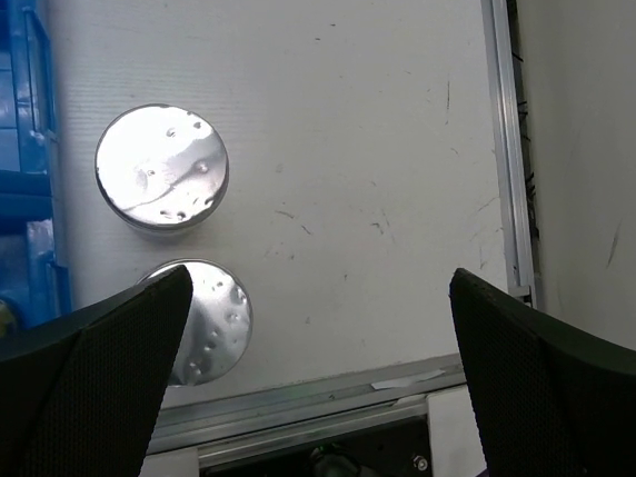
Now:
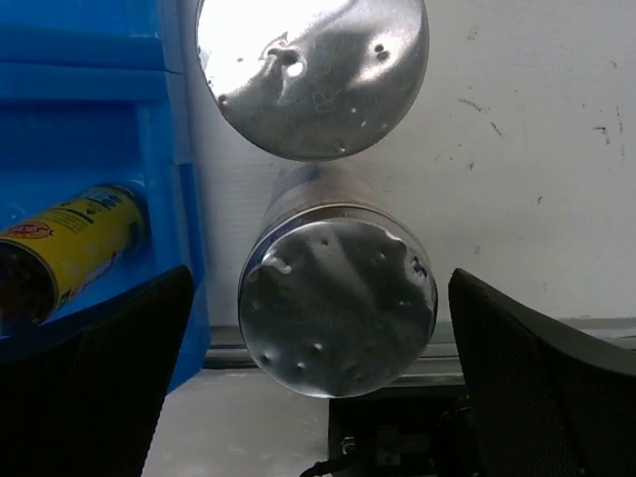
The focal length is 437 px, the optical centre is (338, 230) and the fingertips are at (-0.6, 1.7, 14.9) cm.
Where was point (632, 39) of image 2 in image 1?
[381, 168]
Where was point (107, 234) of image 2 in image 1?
out of view
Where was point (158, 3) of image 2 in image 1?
[47, 152]
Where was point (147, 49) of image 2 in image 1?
[38, 181]
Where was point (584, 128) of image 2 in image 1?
[364, 225]
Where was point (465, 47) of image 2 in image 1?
[275, 177]
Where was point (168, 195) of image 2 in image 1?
[48, 291]
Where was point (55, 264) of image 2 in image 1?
out of view
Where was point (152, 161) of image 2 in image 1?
[37, 264]
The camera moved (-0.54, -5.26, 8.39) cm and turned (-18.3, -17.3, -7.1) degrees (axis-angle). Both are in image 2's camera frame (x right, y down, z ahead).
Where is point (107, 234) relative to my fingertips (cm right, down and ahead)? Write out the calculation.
Match in image 1: out of view, so can't triangulate
Estimated depth: about 20.5 cm
Right of the camera = (x - centre x) * depth / focal length = (107 - 338) * 20.5 / 437 = -10.8 cm
Down from the camera = (y - centre y) * depth / focal length = (234 - 230) * 20.5 / 437 = 0.2 cm
From the fingertips = (right, down, depth) - fingertips = (-10.8, 0.2, 20.5) - (-0.6, 1.7, 14.9) = (-10.2, -1.5, 5.6) cm
If I closed now, would that point be between the fingertips? no
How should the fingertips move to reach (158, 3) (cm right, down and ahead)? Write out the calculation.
Match in image 1: (47, 152)
Lens distortion: small
Corrected for the turn = (47, 152) rotated by (18.3, 17.3, 7.1) degrees = (207, -12)
Disparity in x = 207 - 158 = 49 px
Pixels from centre = 207 - 338 = -131 px
Depth = (focal length * move right - pixels from centre * move ahead) / disparity = (437 * (-0.54) - (-131) * 8.39) / 49 = (-235.98 - (-1099.09)) / 49 = 863.11 / 49 = 17.6 cm
Right of the camera = (x - centre x) * depth / focal length = (158 - 338) * 17.6 / 437 = -7.2 cm
Down from the camera = (y - centre y) * depth / focal length = (3 - 230) * 17.6 / 437 = -9.1 cm
From the fingertips = (right, down, depth) - fingertips = (-7.2, -9.1, 17.6) - (-0.6, 1.7, 14.9) = (-6.6, -10.8, 2.7) cm
If I closed now, would that point be between the fingertips? no
